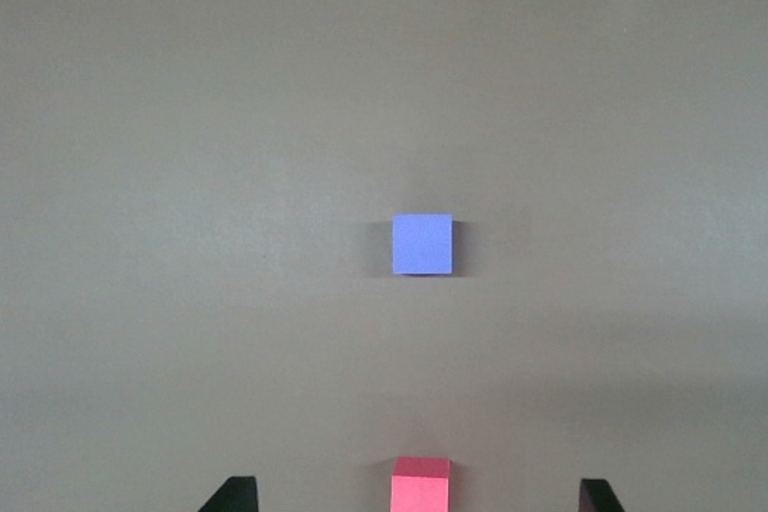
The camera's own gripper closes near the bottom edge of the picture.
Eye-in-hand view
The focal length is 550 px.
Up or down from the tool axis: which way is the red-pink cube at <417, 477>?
down
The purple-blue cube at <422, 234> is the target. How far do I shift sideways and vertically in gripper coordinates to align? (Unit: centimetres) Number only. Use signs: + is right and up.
-2.2, 9.7
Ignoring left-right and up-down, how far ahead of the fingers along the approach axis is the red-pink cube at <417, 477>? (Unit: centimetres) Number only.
40.3
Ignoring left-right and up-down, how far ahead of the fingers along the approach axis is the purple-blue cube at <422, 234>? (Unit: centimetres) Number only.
40.5
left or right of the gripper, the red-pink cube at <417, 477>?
left
